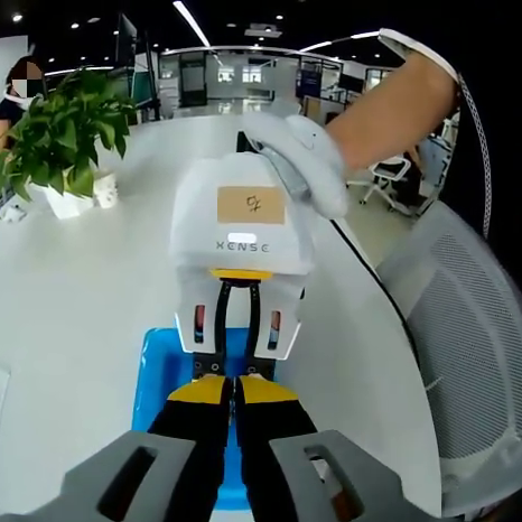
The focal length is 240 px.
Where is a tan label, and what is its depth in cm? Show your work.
Pixel: (240, 204)
Endpoints: (217, 205), (283, 205)
Apparent size = 283 - 217 = 66 px
True size ≈ 2.6 cm
Depth = focal length · true size / apparent size = 240 · 2.6 / 66 = 9.5 cm
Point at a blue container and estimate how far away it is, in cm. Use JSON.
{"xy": [165, 366], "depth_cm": 23.7}
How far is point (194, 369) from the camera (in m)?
0.154
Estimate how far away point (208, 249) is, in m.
0.091
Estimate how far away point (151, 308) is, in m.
0.298
